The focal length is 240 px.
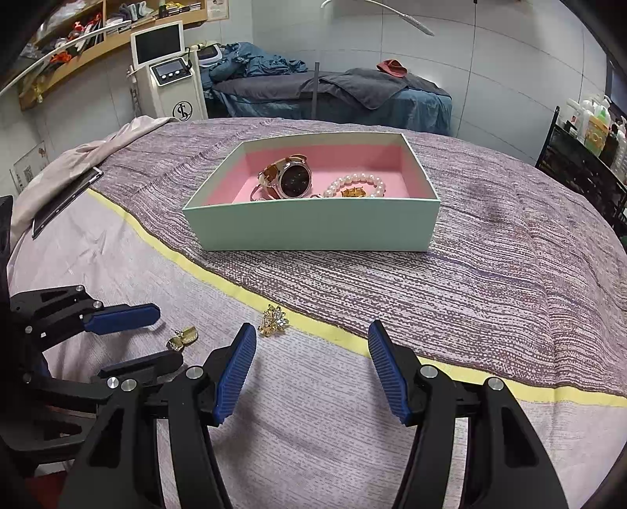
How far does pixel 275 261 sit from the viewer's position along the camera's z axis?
0.189m

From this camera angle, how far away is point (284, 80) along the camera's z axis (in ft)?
3.237

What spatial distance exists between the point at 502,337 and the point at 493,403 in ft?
0.302

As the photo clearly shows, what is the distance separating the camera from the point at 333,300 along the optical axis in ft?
0.522

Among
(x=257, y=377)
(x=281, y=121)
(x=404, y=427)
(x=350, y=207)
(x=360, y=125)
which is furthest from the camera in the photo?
(x=281, y=121)

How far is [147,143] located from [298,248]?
0.562 metres

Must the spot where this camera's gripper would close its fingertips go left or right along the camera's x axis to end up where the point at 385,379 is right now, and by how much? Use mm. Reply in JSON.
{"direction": "right", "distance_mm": 29}

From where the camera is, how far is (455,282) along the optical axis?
0.505 ft

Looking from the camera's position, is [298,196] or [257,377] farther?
[298,196]

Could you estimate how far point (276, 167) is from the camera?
26.5 centimetres

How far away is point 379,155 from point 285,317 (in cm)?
21.9

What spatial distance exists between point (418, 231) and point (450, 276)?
0.139ft

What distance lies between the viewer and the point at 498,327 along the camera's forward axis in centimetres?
12.3

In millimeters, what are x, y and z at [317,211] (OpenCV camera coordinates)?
(3, -36, 162)

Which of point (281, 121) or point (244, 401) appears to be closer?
point (244, 401)

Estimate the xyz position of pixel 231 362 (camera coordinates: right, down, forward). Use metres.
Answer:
(-0.032, 0.039, 0.085)

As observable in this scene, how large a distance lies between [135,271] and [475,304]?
0.296m

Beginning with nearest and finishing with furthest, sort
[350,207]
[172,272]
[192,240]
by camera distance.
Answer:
1. [350,207]
2. [172,272]
3. [192,240]

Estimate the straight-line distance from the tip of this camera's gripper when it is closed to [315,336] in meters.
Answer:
0.015

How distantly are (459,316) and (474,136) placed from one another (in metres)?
1.329

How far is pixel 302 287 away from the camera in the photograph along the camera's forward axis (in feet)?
0.553

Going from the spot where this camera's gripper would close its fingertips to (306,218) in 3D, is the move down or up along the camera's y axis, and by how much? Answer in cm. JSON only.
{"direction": "up", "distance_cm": 6.8}

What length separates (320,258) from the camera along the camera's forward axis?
187 millimetres

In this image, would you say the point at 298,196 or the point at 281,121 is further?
the point at 281,121

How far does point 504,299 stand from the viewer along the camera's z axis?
13.6 centimetres

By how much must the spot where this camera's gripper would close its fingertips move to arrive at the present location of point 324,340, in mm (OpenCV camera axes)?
(5, 9, 10)

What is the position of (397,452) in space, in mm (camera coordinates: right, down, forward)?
(42, 94, 87)
